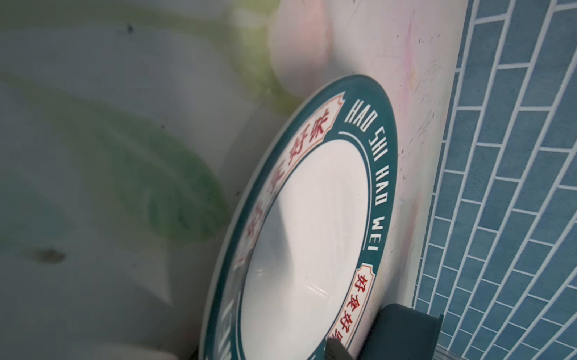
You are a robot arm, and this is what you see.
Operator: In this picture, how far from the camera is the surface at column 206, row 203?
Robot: 3.1in.
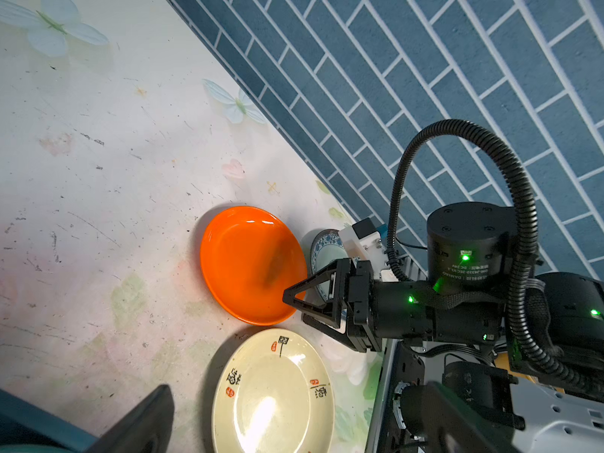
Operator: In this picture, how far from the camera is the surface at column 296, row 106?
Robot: 21.1in.
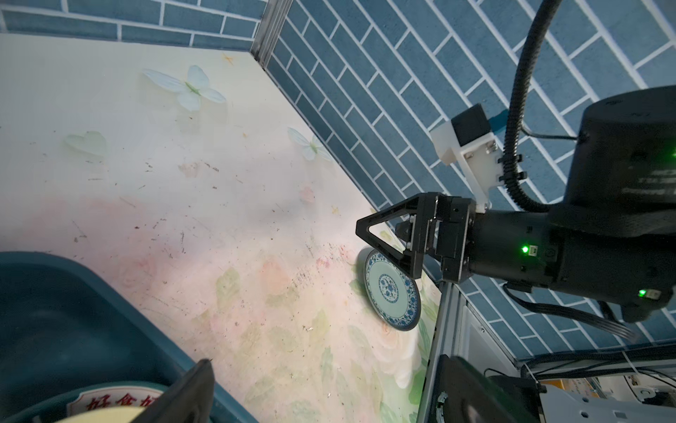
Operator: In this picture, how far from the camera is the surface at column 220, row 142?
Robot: 15.2in.
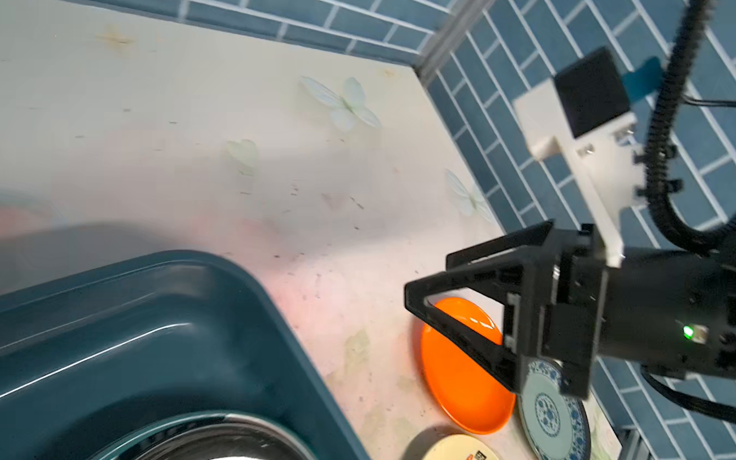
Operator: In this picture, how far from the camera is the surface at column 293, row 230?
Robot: 15.3in.
